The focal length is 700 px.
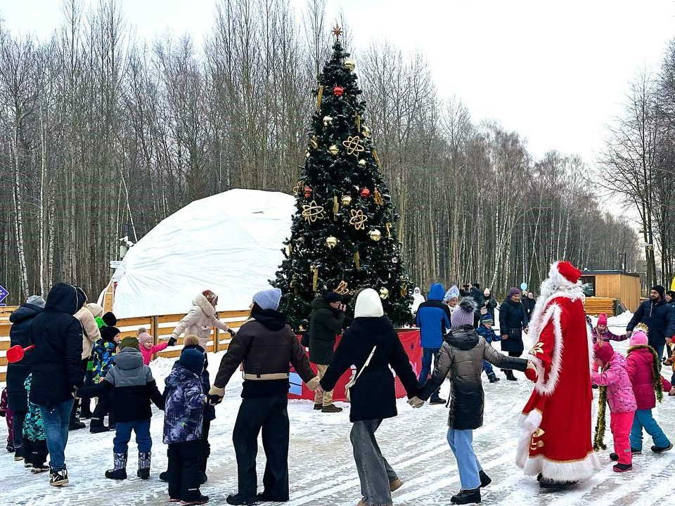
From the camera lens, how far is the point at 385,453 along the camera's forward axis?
294 inches

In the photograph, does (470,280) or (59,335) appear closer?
(59,335)

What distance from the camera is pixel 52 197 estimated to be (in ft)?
114

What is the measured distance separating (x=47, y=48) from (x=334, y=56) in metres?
34.4

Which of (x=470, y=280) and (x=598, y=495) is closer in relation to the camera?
(x=598, y=495)

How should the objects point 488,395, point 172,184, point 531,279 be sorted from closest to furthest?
point 488,395 < point 172,184 < point 531,279

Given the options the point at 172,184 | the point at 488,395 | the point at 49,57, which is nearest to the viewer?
the point at 488,395

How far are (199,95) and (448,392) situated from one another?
1538 inches

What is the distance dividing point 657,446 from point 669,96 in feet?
83.8

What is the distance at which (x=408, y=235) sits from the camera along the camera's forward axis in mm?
46938

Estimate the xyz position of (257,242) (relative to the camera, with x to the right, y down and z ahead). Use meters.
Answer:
(-2.87, -0.37, 25.16)

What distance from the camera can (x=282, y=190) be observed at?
124 feet

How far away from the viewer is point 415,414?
9688mm

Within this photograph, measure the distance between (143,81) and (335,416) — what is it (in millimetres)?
42416

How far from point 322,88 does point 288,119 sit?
27239mm

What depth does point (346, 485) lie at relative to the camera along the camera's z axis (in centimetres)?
627

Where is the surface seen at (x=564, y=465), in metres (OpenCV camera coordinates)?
(1.90, 1.79, 5.88)

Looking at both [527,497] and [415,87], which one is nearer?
[527,497]

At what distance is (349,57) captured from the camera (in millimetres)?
11852

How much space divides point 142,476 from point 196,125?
41870mm

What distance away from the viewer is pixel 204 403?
232 inches

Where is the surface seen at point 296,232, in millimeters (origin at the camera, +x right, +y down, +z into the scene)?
(-669, -337, 11391)

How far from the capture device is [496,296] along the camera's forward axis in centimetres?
5197
